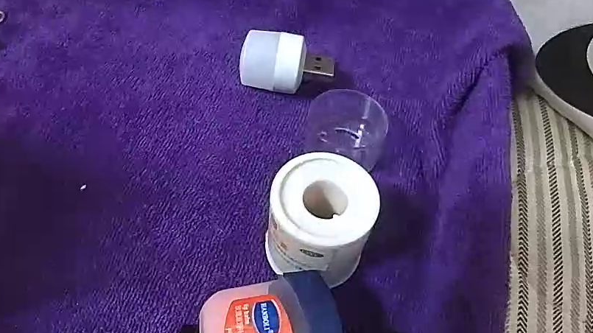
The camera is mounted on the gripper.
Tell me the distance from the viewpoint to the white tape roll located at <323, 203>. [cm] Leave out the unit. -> 12.1
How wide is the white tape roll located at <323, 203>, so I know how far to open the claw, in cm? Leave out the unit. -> 2.6
